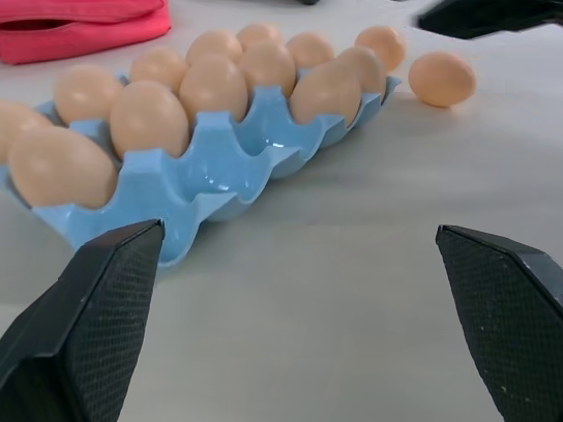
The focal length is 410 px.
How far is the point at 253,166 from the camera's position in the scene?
0.217 meters

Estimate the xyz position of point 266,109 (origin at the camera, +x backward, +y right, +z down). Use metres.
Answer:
(-0.235, -0.009, -0.059)

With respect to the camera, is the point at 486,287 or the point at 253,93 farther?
the point at 253,93

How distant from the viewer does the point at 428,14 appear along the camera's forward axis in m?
0.218

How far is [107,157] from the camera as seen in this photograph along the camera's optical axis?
0.204 metres

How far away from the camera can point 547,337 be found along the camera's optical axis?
0.065m

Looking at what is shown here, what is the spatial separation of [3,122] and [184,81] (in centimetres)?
9.7

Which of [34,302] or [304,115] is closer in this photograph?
[34,302]

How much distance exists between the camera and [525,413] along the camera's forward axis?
6.9cm

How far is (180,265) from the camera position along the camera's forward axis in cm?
19.8

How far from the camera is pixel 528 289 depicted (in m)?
0.069

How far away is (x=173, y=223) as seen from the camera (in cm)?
19.0

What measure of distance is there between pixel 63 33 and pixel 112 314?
0.410 metres

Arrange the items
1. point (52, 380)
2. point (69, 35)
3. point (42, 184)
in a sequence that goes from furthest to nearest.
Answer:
point (69, 35) > point (42, 184) > point (52, 380)

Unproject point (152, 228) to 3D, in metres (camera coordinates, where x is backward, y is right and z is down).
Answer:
(-0.095, -0.030, 0.004)

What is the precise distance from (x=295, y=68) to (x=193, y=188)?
12.0 centimetres

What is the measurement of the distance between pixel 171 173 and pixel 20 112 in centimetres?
9.1

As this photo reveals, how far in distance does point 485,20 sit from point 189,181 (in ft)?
0.580

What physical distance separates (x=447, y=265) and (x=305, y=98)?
0.567 ft

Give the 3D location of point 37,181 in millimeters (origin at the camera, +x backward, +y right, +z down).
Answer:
(-185, -113, -14)

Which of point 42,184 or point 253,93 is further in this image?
point 253,93

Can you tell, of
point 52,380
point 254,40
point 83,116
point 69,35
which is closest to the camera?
point 52,380

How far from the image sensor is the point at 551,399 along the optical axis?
0.209ft
